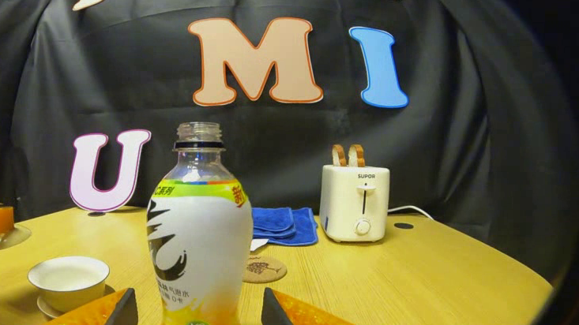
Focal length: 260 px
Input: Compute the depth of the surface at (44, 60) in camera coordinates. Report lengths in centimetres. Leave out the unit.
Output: 51.0
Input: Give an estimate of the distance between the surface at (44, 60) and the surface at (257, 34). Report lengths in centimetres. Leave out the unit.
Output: 76.8
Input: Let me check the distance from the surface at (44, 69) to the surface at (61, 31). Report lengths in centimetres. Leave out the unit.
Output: 19.4
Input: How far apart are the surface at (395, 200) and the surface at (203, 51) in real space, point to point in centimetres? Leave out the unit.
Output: 76.7
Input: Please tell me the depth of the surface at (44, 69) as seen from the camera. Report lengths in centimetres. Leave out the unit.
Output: 51.0
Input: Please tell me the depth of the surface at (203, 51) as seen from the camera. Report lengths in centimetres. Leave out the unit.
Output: 67.0
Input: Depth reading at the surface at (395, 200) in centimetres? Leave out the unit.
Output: 73.4
